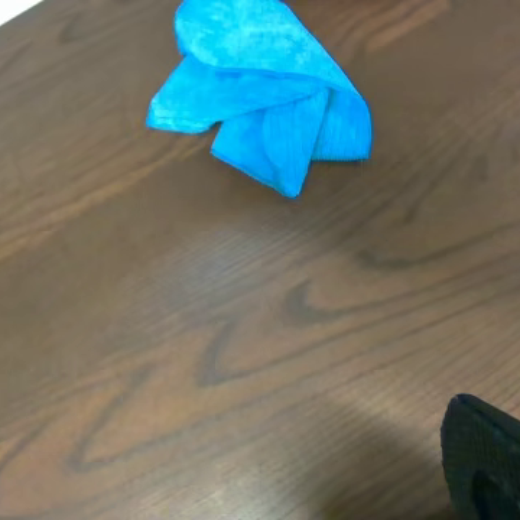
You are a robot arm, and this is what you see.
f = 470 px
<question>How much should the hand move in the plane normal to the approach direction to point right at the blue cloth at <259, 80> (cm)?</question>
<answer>Right 4.5 cm, up 3.8 cm.</answer>
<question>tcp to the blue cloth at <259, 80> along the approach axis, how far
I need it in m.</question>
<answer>0.432 m.</answer>
